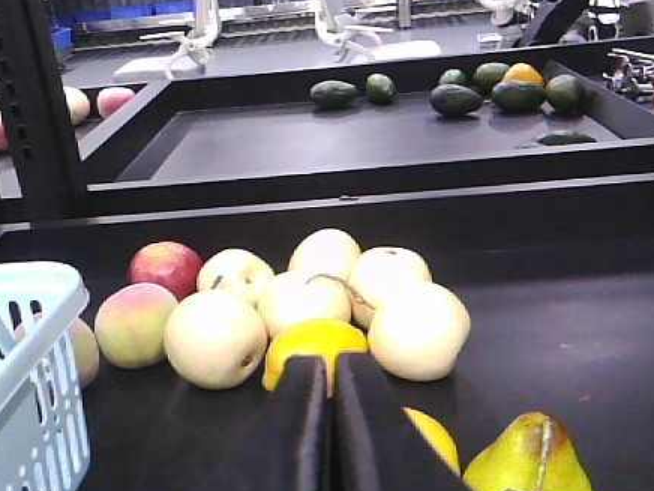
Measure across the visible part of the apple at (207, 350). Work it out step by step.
Physical size ≈ 7.8 cm
Edges: (190, 381), (238, 298)
Size in pixels = √((238 − 190)² + (381 − 298)²) = 96 px
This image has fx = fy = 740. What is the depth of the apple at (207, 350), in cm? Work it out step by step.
Distance = focal length × physical size / size in pixels = 740 × 7.8 / 96 = 60.1 cm
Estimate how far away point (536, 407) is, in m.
0.57
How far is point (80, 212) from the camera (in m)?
0.93
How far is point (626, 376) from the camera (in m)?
0.60
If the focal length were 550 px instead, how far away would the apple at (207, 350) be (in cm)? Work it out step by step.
Distance = focal length × physical size / size in pixels = 550 × 7.8 / 96 = 44.7 cm
